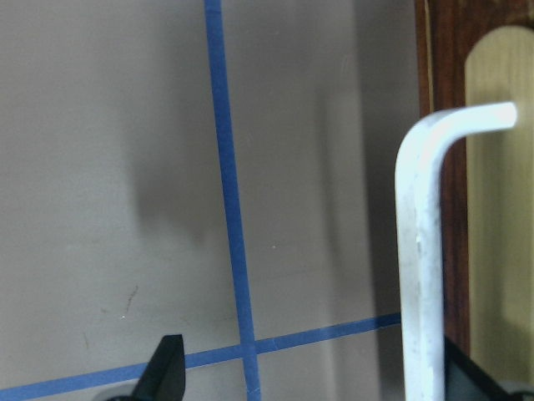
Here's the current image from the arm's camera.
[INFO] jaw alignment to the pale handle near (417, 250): right by 1.5 in / up by 1.7 in
